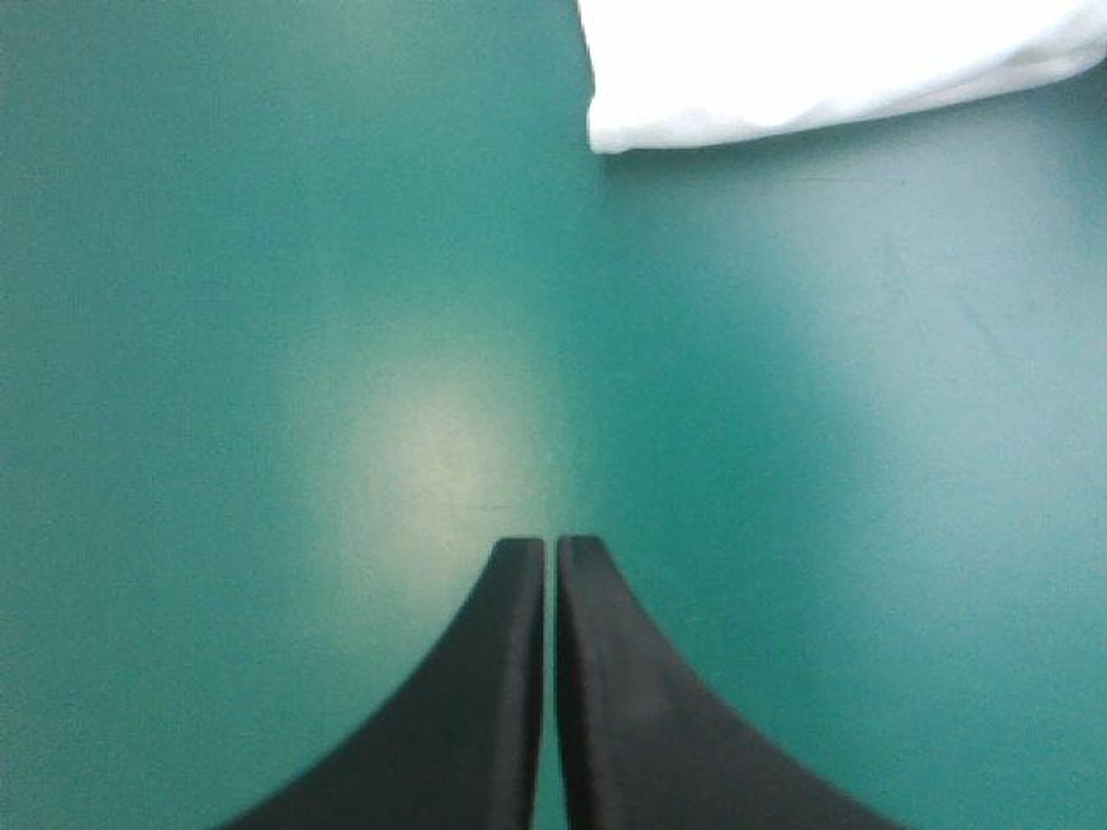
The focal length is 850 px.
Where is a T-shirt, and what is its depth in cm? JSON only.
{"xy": [812, 68], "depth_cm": 23.9}
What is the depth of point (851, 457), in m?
0.260
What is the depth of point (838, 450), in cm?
26.1
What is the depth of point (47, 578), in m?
0.333
